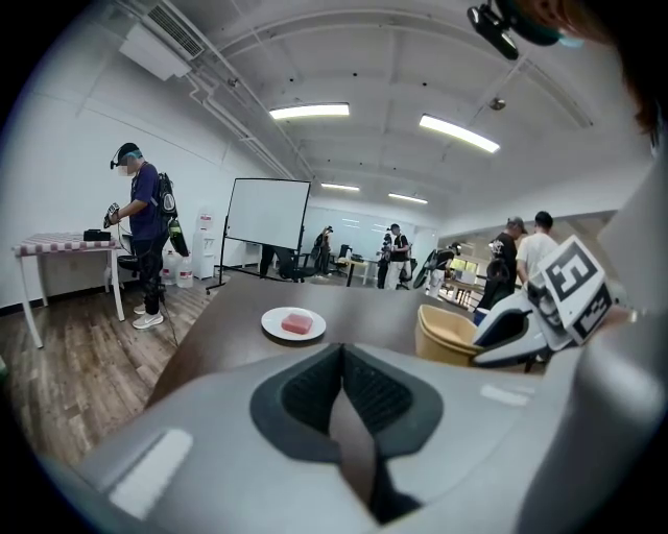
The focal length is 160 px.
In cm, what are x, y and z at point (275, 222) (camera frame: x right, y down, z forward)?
(-84.2, -59.6, 201.4)

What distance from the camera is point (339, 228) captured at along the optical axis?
17.244 ft

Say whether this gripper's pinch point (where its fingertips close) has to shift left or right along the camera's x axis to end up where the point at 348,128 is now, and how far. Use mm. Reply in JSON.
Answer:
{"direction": "right", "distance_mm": 256}

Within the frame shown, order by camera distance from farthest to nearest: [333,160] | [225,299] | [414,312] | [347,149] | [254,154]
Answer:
[333,160], [347,149], [254,154], [414,312], [225,299]

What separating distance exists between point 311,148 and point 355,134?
5.041 ft

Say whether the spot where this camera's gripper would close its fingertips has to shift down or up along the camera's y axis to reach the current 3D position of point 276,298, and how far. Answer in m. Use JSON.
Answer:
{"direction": "down", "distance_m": 0.059}

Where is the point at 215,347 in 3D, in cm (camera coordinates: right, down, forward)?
(-21.9, 14.7, 22.4)

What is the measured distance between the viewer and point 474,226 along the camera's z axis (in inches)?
143.76

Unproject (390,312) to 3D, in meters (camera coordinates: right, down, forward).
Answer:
(0.206, 0.177, 0.575)

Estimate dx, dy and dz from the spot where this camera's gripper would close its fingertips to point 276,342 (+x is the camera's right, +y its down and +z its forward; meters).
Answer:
(-0.133, 0.103, 0.182)

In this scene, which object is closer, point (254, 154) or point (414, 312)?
point (414, 312)

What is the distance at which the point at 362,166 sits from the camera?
4.69 meters

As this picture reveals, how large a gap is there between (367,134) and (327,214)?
2.80 m

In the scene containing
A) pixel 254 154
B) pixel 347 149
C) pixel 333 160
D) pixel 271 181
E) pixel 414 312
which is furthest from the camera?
pixel 333 160

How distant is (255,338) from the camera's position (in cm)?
28.7

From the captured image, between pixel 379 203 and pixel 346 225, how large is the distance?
4.707 feet

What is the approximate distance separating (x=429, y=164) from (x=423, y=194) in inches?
54.58

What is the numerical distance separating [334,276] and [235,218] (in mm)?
3394

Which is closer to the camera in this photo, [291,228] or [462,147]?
[291,228]

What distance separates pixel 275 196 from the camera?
77.41 inches

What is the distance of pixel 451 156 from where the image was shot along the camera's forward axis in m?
3.07

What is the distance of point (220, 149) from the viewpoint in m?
2.21

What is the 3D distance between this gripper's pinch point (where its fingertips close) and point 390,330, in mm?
379

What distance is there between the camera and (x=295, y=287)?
0.69 m

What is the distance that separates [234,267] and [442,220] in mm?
6682

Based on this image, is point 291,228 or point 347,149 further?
point 347,149

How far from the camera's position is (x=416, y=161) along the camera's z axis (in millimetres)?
3770
